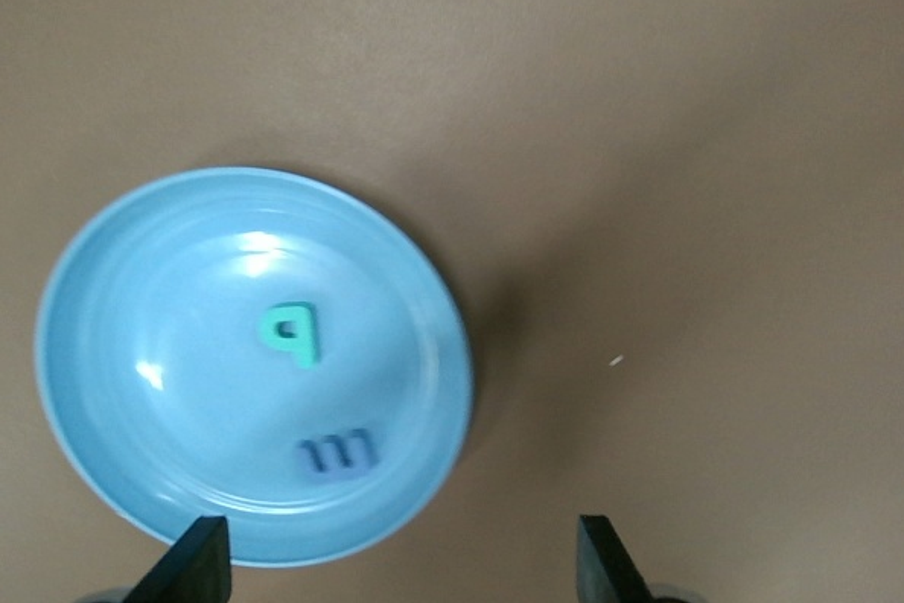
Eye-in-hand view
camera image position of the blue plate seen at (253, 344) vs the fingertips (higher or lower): Higher.
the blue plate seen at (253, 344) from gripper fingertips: 0.153 m.
